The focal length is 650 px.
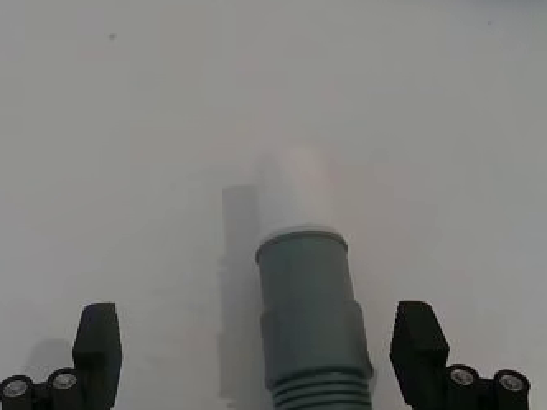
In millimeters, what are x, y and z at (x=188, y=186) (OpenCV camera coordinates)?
(-30, -6, 229)

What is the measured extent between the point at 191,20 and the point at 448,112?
0.360ft

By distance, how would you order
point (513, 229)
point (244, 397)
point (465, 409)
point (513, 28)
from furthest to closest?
point (513, 28), point (513, 229), point (244, 397), point (465, 409)

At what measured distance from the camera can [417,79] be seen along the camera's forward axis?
0.270 m

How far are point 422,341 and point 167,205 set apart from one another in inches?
4.03

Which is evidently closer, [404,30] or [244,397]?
[244,397]

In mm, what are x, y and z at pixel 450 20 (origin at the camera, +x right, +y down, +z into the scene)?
(76, -80, 291)

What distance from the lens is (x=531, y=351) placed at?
0.704ft

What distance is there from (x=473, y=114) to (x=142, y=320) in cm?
15.4

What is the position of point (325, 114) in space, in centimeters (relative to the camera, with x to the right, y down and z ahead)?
(2.0, -3.4, 25.4)

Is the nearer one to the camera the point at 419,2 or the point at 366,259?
the point at 366,259

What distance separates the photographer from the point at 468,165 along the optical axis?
0.251 m

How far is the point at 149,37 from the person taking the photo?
0.858 ft

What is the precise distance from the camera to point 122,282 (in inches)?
8.15

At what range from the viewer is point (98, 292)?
20.4cm

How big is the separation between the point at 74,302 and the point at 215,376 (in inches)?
1.98

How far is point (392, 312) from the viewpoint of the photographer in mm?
214

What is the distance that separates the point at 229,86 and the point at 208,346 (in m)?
0.105

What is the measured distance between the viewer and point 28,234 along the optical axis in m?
0.211

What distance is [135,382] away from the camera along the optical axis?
7.54 inches

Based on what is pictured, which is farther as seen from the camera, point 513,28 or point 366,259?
point 513,28

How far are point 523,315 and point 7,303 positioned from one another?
0.556 ft

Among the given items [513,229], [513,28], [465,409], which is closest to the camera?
[465,409]
